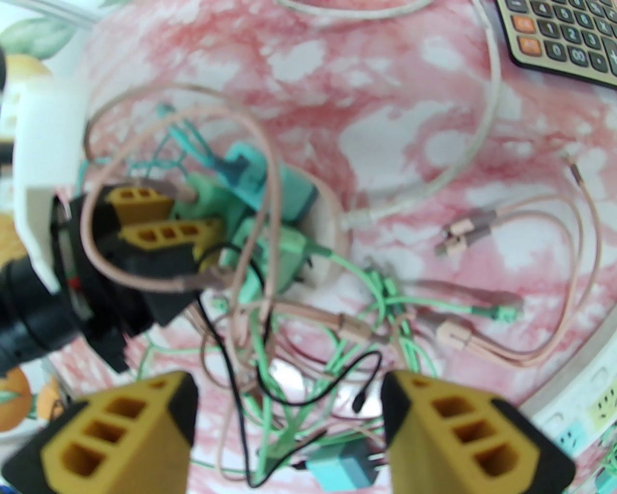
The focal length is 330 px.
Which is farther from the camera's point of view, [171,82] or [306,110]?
[171,82]

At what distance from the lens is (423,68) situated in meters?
0.187

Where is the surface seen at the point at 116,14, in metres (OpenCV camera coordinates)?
(-0.303, -0.385, 0.390)

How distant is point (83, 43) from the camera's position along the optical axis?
47.2 centimetres

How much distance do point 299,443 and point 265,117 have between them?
262 millimetres

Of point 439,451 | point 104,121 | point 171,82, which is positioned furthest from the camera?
point 104,121

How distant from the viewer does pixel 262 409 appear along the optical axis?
0.763 feet

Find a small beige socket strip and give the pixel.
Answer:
[332,231]

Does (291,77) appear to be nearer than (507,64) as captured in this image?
No

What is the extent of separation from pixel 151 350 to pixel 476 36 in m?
0.421

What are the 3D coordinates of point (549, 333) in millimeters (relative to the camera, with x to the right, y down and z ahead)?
(172, 66, 147)

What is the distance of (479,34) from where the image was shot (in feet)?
0.538

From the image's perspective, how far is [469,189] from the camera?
177mm

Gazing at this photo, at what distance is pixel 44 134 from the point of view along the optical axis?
8.7 centimetres

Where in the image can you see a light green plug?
[210, 190]

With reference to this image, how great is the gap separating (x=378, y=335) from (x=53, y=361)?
0.655m

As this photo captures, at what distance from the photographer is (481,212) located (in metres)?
0.174

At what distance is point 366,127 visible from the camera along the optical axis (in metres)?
0.208
